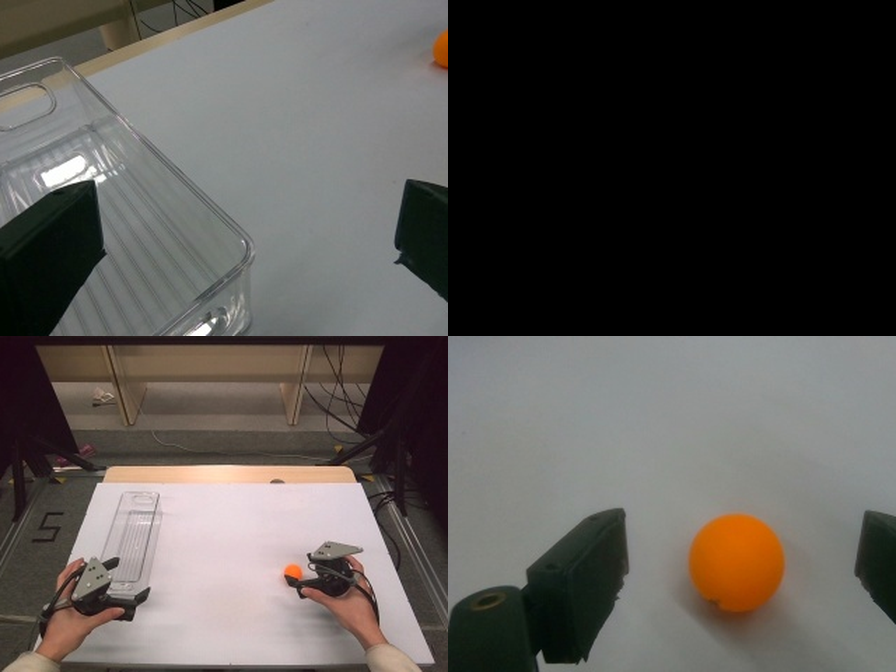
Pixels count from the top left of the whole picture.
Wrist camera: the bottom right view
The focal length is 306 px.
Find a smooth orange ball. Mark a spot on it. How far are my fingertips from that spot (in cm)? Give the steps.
Where the fingertips would meet: pixel (737, 521), depth ≈ 11.2 cm
Smooth orange ball: pixel (737, 561), depth ≈ 12.0 cm
Ahead = object depth - fingertip depth = 12.0 - 11.2 = 0.8 cm
Right of the fingertips ≈ 0.0 cm
Down from the fingertips ≈ 1.6 cm
Distance = √(ahead² + right² + down²) = √(0.8² + 0.0² + 1.6²) = 1.8 cm
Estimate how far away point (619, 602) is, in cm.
14.4
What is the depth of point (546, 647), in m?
0.066
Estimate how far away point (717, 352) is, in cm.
24.9
